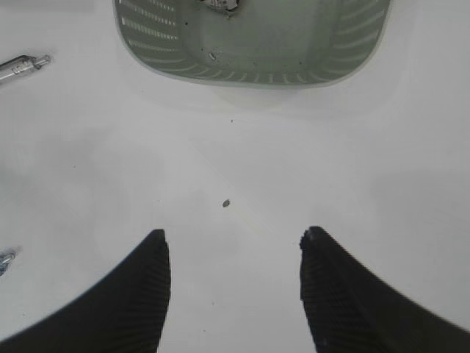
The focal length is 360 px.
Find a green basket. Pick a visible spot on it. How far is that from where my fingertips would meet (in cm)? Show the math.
Where the fingertips would meet: at (232, 238), depth ~ 12.1 cm
Green basket: at (250, 44), depth ~ 28.7 cm
Ahead = object depth - fingertip depth = 28.7 - 12.1 = 16.6 cm
Right of the fingertips ~ 1.2 cm
Down from the fingertips ~ -12.0 cm
Straight-line distance = sqrt(ahead**2 + right**2 + down**2) = sqrt(16.6**2 + 1.2**2 + (-12.0)**2) = 20.5 cm
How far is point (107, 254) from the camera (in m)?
0.327
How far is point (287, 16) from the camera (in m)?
0.281
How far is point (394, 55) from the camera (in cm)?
27.8
